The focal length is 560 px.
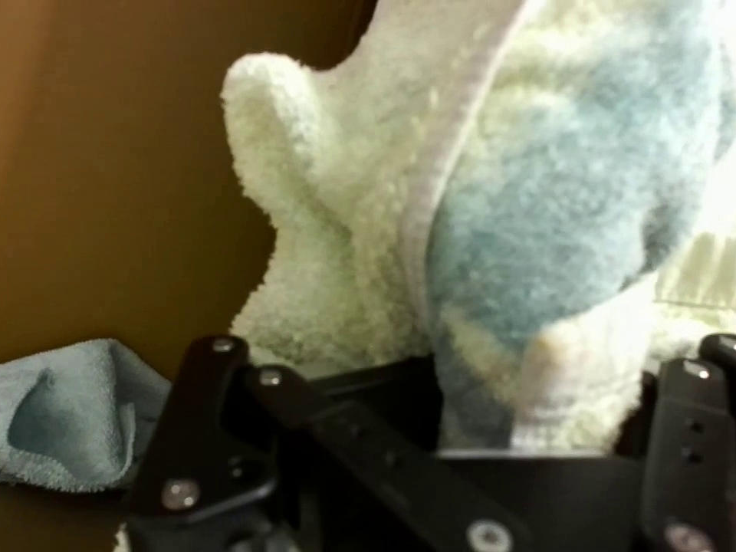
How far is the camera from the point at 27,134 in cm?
34.6

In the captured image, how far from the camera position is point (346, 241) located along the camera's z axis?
140 millimetres

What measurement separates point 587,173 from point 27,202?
35.3 centimetres

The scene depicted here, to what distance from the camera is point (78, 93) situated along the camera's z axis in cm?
34.9

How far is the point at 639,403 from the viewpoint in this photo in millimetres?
112

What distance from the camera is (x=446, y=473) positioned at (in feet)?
0.266

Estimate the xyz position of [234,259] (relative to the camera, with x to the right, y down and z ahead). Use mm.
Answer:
(-88, -11, 370)

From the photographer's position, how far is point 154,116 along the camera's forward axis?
1.169ft

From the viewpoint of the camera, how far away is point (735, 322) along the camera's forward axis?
0.135 metres

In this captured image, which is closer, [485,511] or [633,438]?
[485,511]

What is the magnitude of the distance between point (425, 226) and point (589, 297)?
0.034 meters

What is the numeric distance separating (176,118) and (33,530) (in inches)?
9.78

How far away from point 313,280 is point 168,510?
0.229 ft

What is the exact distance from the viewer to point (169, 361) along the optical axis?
0.370 m

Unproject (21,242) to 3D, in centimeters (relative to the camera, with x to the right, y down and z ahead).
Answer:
(-21.9, -2.1, 35.0)

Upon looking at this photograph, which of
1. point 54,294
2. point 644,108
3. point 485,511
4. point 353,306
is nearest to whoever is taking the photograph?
point 485,511

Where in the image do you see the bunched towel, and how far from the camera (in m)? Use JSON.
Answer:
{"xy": [550, 207], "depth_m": 0.107}

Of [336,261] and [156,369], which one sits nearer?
[336,261]
